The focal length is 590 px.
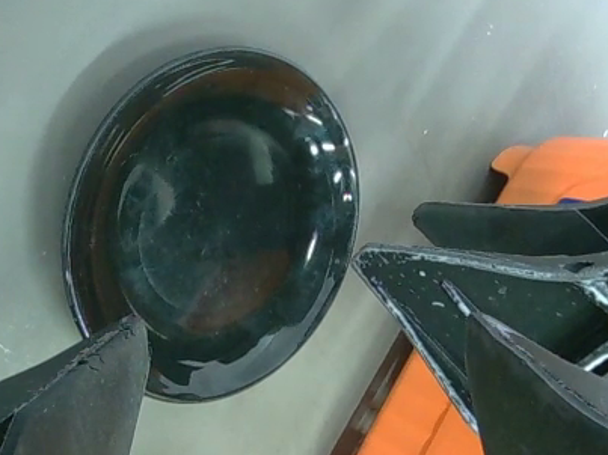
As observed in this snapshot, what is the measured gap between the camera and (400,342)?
0.376 m

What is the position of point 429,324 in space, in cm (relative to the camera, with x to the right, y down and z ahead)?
(4.5, 3.5, 21.2)

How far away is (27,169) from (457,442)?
240 mm

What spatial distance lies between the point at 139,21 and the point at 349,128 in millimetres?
125

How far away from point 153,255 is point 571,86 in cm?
38.3

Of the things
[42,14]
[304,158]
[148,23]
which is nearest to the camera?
[42,14]

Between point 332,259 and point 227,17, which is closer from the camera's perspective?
point 227,17

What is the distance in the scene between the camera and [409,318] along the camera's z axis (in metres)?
0.215

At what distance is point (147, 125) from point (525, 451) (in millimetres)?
165

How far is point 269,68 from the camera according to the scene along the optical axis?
23.9 cm

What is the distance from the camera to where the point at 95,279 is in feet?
0.689

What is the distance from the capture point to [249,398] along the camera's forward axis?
0.299 m

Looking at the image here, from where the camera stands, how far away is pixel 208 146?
0.792ft

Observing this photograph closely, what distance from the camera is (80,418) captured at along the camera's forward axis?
0.342 ft

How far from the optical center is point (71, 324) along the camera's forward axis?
223 mm

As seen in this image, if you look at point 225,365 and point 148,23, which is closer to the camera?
point 148,23

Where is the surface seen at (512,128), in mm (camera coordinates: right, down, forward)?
(147, -70, 420)

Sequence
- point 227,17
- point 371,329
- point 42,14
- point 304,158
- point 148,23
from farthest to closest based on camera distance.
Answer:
point 371,329 → point 304,158 → point 227,17 → point 148,23 → point 42,14

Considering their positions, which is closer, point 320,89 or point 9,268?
point 9,268

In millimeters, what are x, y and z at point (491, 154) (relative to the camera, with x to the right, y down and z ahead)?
(129, -50, 408)

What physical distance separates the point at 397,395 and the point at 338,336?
0.162ft

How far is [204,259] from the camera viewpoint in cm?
25.1

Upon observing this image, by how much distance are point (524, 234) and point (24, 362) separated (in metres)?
0.220
